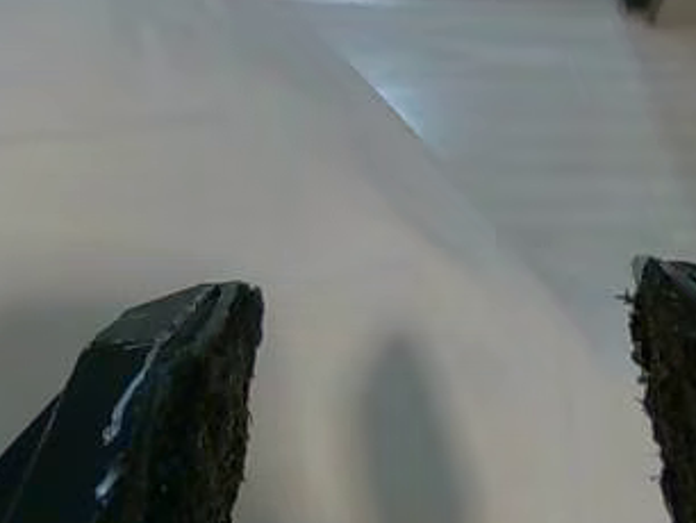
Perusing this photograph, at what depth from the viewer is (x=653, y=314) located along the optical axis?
10.5 cm

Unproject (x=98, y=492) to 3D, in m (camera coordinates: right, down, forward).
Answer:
(-0.018, 0.017, 0.069)

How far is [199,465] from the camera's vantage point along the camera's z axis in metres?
0.09

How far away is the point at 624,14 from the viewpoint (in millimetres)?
1008

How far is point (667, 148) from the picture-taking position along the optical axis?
930 mm

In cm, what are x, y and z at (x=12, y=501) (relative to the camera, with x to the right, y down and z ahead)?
(-2.5, 1.8, 7.0)

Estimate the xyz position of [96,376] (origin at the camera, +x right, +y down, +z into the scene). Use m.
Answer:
(-0.021, 0.010, 0.080)

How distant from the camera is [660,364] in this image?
10.2cm

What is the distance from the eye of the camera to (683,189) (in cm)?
90.9

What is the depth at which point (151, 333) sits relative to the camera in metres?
0.09

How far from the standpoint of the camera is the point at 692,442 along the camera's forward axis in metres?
0.09

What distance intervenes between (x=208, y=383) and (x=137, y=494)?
0.063 ft

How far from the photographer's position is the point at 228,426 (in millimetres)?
97
